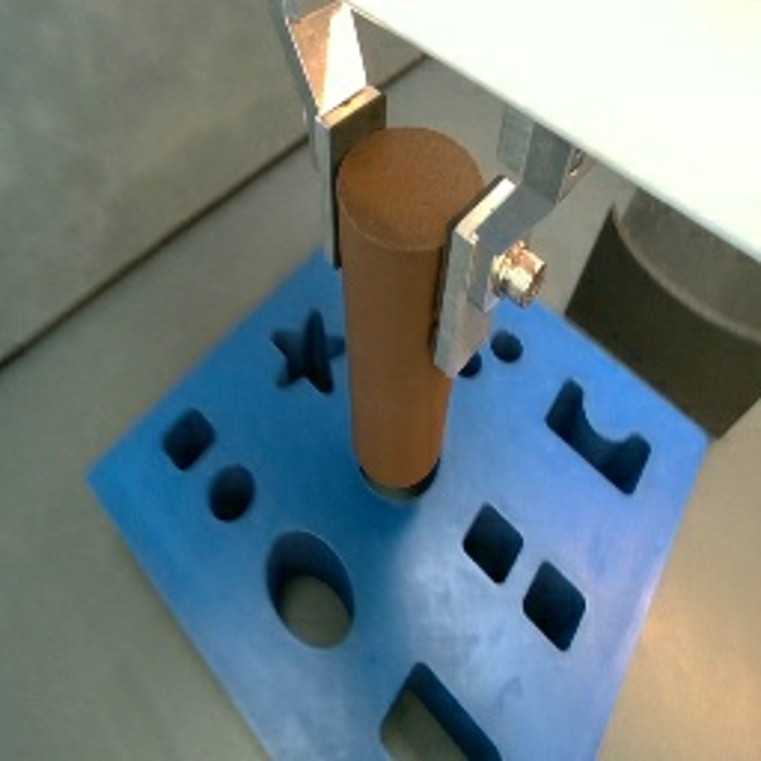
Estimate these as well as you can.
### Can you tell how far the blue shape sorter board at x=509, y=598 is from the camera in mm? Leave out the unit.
206

